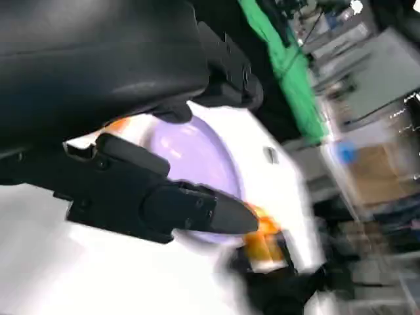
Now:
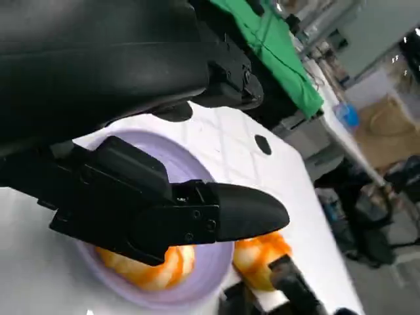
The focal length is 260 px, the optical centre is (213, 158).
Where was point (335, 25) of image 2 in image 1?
[347, 71]
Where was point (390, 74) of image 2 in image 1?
[387, 128]
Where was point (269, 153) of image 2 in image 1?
[276, 162]
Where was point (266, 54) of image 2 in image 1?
[286, 81]
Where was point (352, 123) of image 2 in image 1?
[345, 159]
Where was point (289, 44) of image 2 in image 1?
[306, 77]
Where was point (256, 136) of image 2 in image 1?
[266, 147]
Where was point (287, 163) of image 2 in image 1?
[286, 176]
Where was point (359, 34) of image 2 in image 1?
[367, 84]
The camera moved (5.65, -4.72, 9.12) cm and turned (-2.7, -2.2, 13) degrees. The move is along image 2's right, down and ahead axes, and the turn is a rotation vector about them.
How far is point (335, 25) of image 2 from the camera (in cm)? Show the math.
In image 1: (347, 71)
Lens distortion: small
Corrected for the turn = (347, 71) rotated by (2.7, 2.2, -13) degrees = (337, 25)
Shift in x = 337 − 335 = 2 px, too small to triangulate
Depth by eye ≈ 113.3 cm
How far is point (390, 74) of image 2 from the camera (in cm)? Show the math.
In image 1: (387, 128)
Lens distortion: small
Corrected for the turn = (387, 128) rotated by (2.7, 2.2, -13) degrees = (390, 74)
Shift in x = 390 − 390 = 0 px, too small to triangulate
Depth by eye ≈ 353.5 cm
